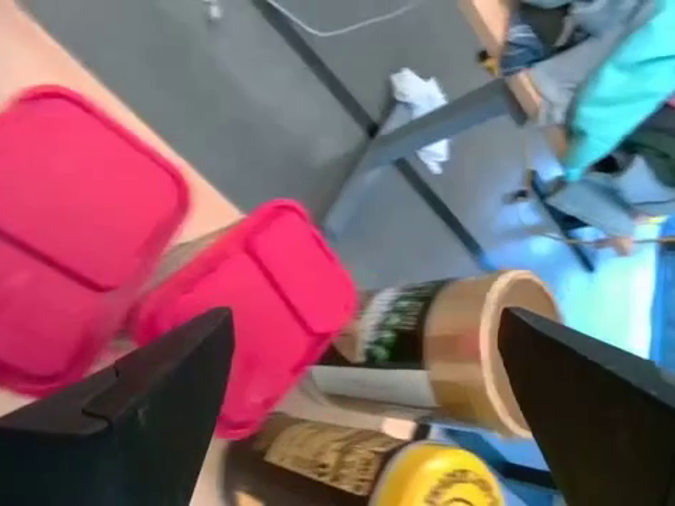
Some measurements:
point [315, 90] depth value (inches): 60.4
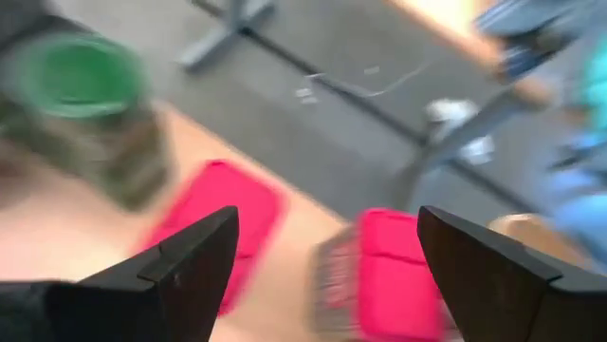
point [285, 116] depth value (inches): 57.4
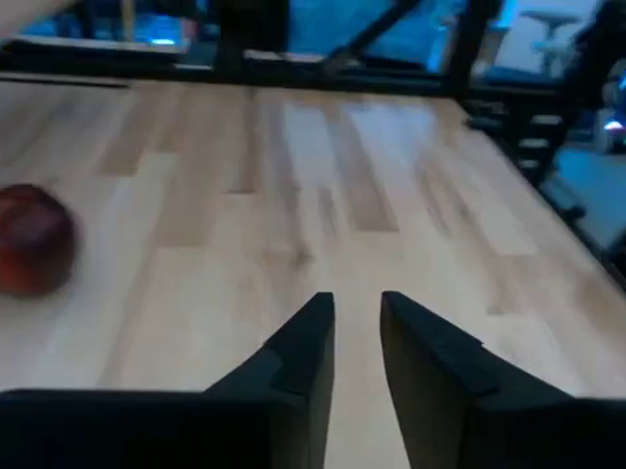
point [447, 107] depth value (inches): 27.0
